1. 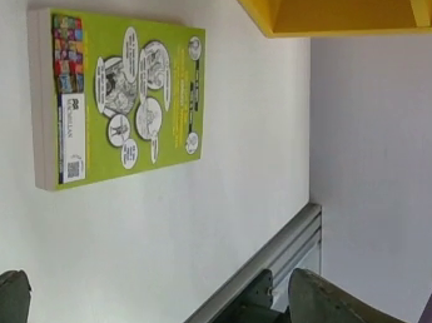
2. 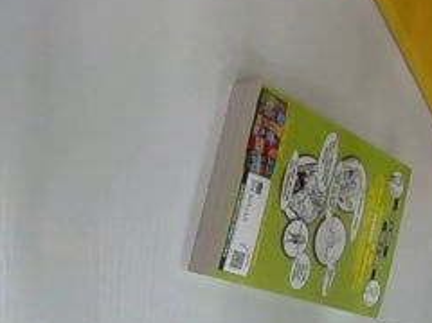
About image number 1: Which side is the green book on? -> left
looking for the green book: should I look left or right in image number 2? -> right
